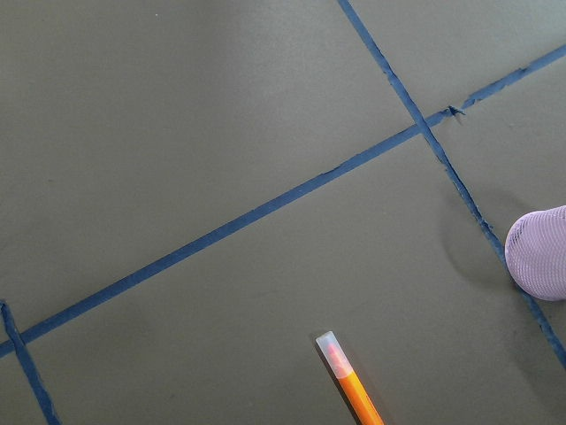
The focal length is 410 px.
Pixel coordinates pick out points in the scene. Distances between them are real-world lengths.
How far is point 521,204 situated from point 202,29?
34.4 cm

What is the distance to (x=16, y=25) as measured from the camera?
375 mm

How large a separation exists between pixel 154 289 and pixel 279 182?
142 mm

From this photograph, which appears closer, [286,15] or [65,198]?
[65,198]

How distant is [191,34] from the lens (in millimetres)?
389

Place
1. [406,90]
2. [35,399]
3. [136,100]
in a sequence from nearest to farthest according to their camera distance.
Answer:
[35,399] < [136,100] < [406,90]

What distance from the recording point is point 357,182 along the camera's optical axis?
378mm

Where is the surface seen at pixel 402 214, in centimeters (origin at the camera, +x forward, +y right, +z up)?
(37.6, 10.9, 0.0)

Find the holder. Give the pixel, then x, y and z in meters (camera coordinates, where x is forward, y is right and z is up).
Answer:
(541,253), at (0.340, 0.214, -0.032)

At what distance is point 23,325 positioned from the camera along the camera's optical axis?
1.091ft

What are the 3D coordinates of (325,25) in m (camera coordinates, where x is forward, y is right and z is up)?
(0.403, 0.041, 0.186)

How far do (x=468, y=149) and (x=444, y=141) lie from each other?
0.96 inches

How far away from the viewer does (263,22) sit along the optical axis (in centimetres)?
39.8

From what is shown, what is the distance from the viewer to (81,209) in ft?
1.156

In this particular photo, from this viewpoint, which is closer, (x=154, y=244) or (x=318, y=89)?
(x=154, y=244)

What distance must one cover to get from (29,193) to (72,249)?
61 millimetres

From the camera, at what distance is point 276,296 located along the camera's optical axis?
35.4cm

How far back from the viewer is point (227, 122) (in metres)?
0.377
